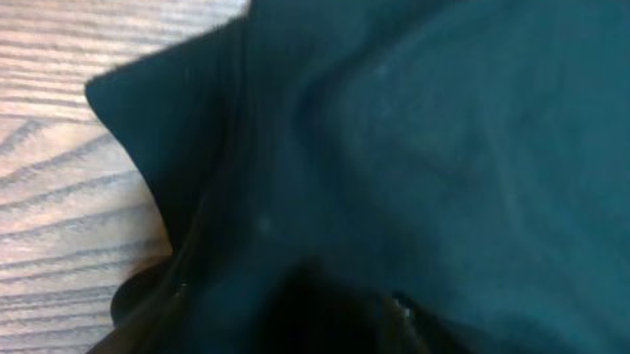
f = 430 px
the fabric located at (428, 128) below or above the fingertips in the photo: above
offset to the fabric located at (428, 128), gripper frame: 5.7 cm right, 0.6 cm up and 9.0 cm forward
